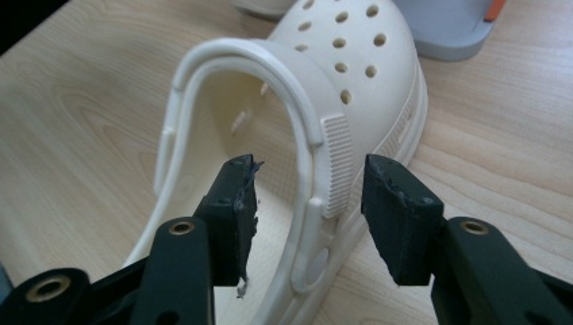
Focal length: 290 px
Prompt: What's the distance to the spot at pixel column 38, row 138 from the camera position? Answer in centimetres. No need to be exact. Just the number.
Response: 28

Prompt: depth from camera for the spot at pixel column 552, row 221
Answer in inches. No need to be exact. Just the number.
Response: 6

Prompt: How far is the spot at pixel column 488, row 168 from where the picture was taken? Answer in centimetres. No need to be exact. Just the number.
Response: 17

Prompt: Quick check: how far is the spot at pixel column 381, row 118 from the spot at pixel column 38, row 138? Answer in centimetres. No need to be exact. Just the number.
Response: 32

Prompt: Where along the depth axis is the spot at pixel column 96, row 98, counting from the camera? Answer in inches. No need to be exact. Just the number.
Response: 12

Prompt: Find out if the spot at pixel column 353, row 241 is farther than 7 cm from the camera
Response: Yes.

